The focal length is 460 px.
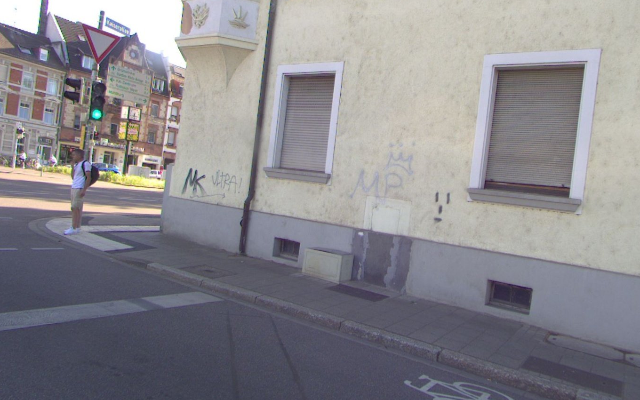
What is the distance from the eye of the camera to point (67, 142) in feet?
184

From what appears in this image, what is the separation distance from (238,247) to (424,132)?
4.32m

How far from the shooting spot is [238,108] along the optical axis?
9575 mm

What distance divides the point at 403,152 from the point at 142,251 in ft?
16.6

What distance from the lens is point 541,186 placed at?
20.7ft

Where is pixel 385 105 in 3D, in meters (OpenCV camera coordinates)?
(1.09, -1.49, 7.56)

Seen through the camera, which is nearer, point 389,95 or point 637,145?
point 637,145

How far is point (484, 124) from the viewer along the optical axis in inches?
260

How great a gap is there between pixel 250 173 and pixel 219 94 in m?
1.91

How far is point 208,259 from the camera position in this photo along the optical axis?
8.41 m

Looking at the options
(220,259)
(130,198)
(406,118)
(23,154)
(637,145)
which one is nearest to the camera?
(637,145)

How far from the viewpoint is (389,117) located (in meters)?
7.52

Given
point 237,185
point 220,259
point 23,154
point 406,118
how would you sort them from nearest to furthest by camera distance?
point 406,118, point 220,259, point 237,185, point 23,154

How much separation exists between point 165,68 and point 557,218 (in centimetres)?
7208

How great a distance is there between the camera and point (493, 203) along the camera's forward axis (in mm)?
6418

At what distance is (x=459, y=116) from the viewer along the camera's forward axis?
269 inches

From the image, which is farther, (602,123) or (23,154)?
(23,154)

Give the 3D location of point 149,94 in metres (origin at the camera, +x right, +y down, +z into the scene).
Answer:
(-4.00, -2.40, 11.35)

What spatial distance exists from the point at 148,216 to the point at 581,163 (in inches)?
519

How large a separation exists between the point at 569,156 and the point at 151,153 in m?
66.8

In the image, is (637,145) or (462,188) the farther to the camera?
(462,188)

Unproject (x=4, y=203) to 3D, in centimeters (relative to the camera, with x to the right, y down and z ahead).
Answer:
(-896, 10, 1404)

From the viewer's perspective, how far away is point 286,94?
29.5ft
